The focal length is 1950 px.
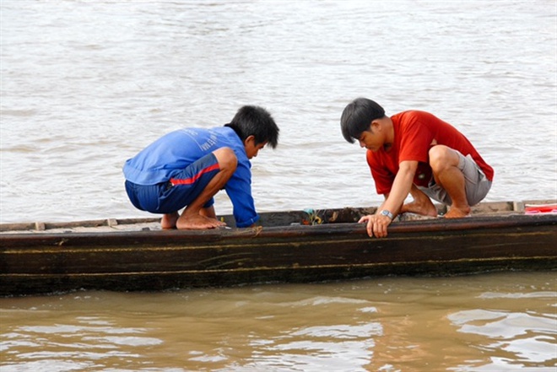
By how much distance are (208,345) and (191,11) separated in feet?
100

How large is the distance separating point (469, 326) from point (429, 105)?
49.5 feet

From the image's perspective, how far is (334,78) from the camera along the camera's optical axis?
2803 centimetres

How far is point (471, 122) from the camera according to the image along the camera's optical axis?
22.5 meters

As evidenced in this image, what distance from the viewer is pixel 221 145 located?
10.6 m

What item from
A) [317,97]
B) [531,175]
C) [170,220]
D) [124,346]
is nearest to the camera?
[124,346]

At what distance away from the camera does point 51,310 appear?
10.5 metres

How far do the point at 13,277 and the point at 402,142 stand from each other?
225cm

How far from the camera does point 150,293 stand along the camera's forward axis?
1095cm

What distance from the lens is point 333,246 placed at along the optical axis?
10.8m

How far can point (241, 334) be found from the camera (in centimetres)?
977

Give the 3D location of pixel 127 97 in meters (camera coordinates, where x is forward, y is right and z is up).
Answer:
(25.66, -1.98, 1.17)

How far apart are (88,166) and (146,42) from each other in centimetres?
1405

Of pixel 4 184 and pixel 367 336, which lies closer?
pixel 367 336

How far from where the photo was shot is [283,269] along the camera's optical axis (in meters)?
10.9

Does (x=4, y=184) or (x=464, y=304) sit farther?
(x=4, y=184)

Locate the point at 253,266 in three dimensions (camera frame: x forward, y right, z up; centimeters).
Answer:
(1087, -14, -45)

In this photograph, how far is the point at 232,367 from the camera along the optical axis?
887cm

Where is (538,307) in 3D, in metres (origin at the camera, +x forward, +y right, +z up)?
(10.30, 1.37, -0.64)

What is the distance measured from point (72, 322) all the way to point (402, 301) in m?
1.80

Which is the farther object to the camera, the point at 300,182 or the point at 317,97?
the point at 317,97

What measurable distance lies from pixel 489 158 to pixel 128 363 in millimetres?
10861

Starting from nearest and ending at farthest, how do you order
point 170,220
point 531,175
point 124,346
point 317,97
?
point 124,346 → point 170,220 → point 531,175 → point 317,97
